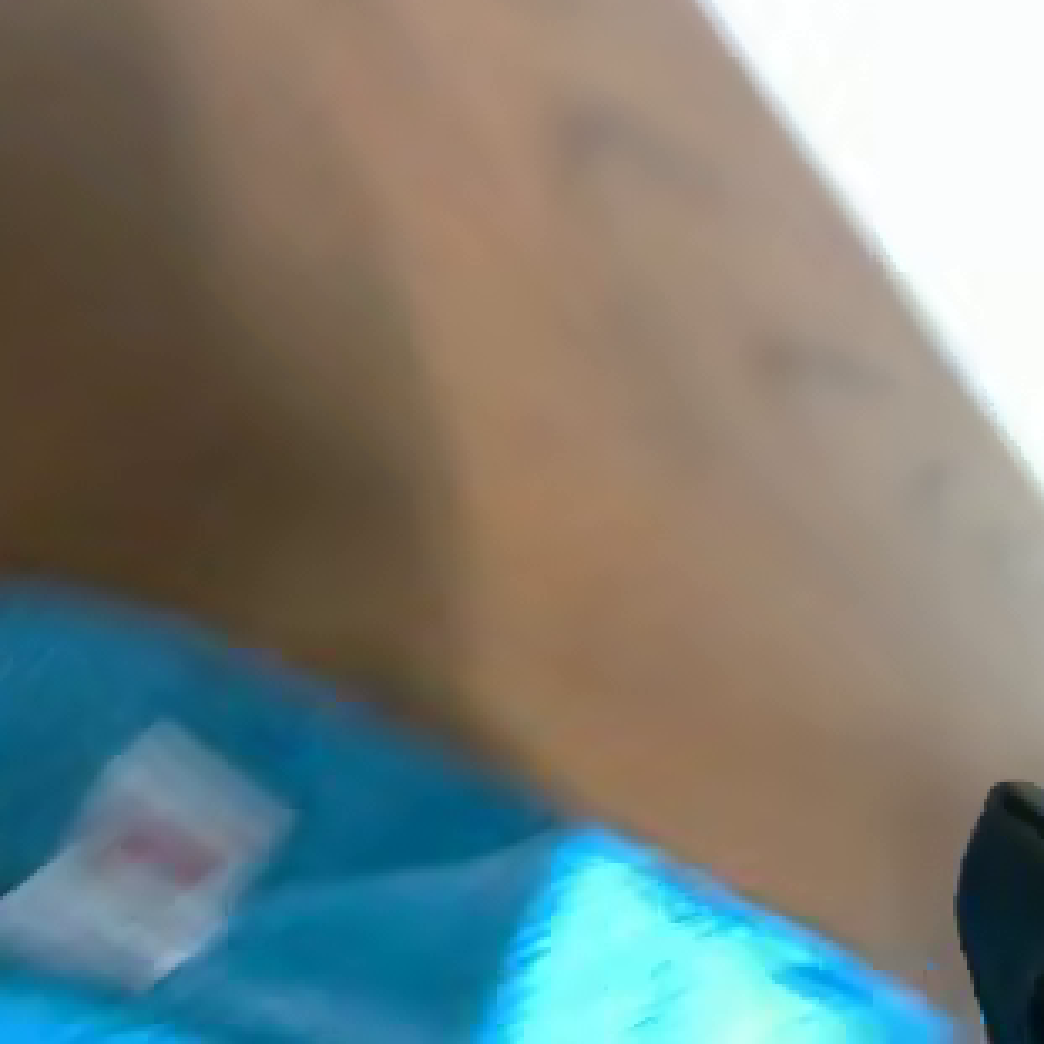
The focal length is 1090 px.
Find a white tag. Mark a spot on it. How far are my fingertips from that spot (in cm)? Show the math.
Where the fingertips would meet: pixel (442, 834), depth ≈ 9.5 cm
White tag: pixel (119, 911), depth ≈ 13.3 cm
Forward = object depth − fingertip depth = 13.3 − 9.5 = 3.8 cm
Right of the fingertips ≈ -4.0 cm
Down from the fingertips ≈ 2.3 cm
Distance = √(forward² + right² + down²) = √(3.8² + (-4.0)² + 2.3²) = 6.0 cm
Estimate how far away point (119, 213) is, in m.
0.156
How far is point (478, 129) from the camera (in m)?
0.227
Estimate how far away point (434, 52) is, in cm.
21.9
